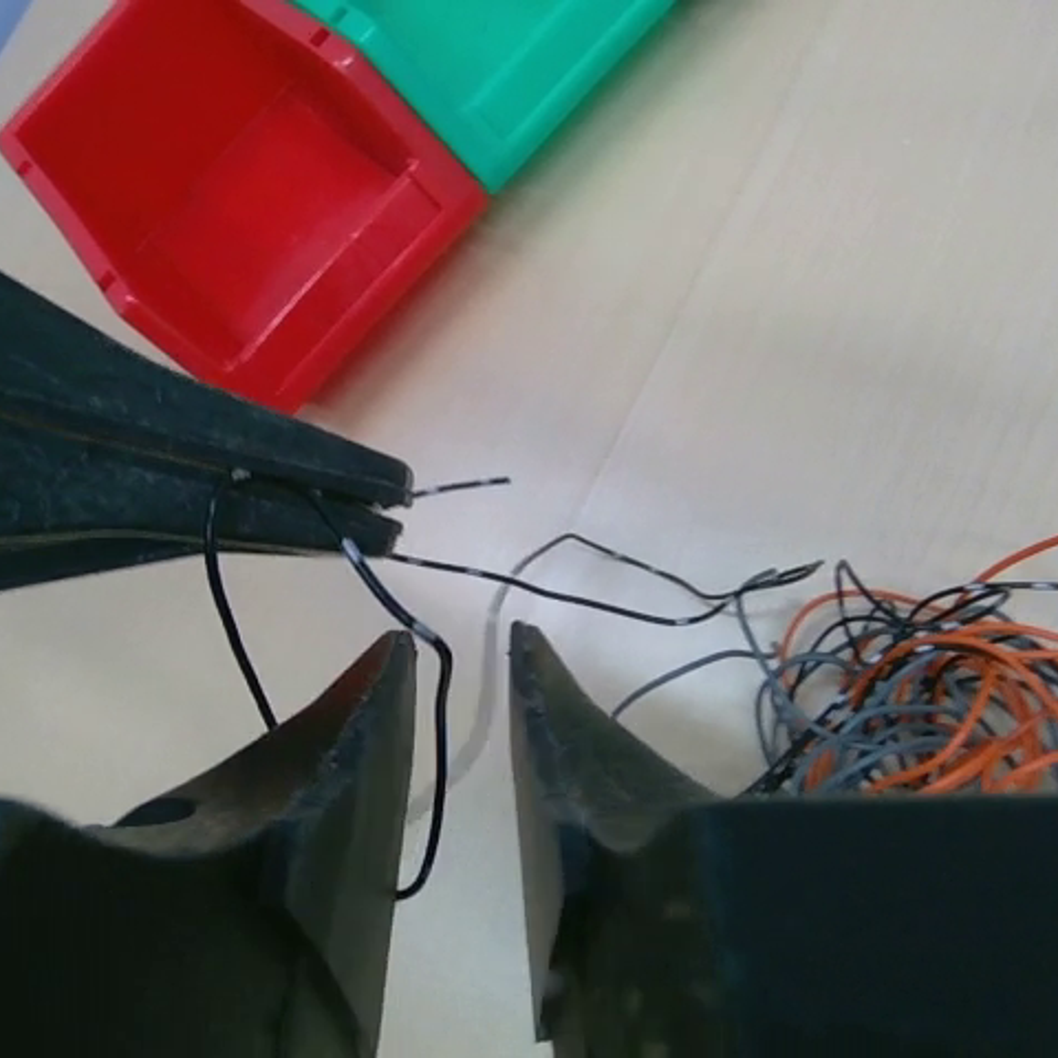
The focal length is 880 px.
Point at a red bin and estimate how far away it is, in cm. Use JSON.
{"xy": [250, 192], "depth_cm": 40.5}
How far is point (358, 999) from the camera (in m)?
0.103
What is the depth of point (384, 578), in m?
0.315
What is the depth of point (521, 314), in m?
0.324
